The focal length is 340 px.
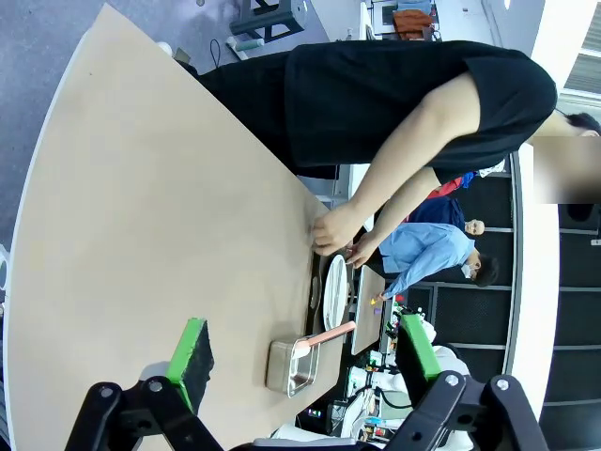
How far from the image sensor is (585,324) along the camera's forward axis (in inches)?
122.53

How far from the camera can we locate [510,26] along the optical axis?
2740mm

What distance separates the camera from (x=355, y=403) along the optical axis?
218.6cm

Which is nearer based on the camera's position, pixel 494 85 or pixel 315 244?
pixel 494 85

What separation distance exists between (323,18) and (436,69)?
297.2 centimetres

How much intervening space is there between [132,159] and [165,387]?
30.5cm

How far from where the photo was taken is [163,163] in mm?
379

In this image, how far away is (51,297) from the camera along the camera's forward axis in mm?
244

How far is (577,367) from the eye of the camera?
3057 millimetres

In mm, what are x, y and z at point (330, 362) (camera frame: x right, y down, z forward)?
(105, 451, 1110)

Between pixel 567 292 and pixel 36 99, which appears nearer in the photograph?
pixel 36 99

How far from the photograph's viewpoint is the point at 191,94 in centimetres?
41.3

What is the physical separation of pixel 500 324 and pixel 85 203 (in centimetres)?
471.9

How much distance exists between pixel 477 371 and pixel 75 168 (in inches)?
192.82

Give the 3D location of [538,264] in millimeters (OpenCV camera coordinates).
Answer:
(2970, 421, 3504)

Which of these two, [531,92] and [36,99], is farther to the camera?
[36,99]

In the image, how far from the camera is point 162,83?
14.22 inches

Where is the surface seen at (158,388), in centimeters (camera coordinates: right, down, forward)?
(-4.5, 5.0, 9.3)

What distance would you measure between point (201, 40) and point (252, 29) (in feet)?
1.108

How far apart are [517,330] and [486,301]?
595mm

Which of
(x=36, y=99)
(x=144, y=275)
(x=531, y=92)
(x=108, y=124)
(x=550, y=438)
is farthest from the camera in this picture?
(x=550, y=438)

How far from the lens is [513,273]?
382.1 cm

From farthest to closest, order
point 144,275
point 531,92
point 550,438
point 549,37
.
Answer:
point 550,438
point 549,37
point 531,92
point 144,275
